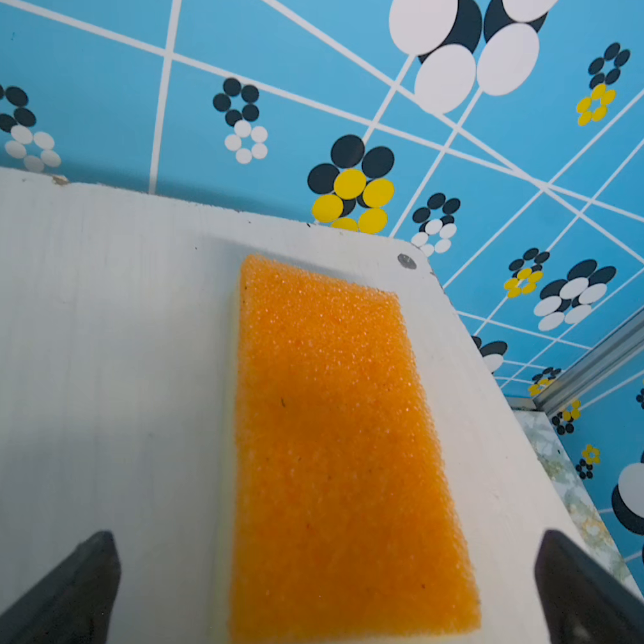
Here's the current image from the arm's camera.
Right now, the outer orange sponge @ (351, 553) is 20 mm from the gripper tips.
